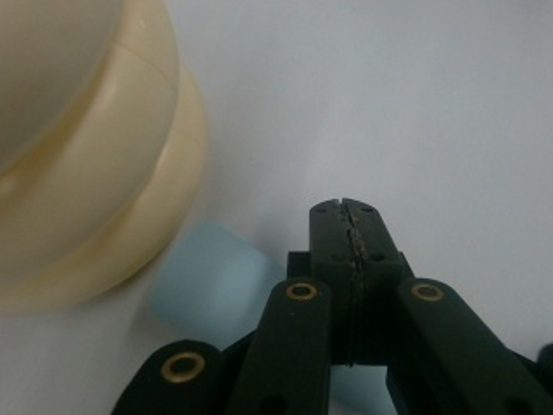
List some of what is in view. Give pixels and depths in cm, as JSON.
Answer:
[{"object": "cream container", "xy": [54, 173], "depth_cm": 7.2}]

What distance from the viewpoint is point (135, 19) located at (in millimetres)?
81

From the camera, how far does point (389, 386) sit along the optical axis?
7.6cm

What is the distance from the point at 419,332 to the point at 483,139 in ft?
0.354

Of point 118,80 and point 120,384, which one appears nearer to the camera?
point 118,80

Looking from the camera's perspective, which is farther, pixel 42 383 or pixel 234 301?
pixel 42 383

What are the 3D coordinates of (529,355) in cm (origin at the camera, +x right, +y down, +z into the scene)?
(8.2, 4.8, 11.4)

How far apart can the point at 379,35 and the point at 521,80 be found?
0.062 meters

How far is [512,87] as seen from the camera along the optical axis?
145 millimetres

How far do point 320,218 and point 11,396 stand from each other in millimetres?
109

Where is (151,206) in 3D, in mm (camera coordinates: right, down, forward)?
(-34, 0, 105)

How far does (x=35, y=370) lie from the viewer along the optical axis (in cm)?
12.1

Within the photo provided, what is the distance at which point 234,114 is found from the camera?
0.146 m

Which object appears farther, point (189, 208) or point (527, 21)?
point (527, 21)

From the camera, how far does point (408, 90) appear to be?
14.7 centimetres

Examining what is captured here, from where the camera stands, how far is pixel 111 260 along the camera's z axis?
10.7cm

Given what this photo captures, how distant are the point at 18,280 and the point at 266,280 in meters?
0.057

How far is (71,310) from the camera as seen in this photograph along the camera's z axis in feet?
0.414
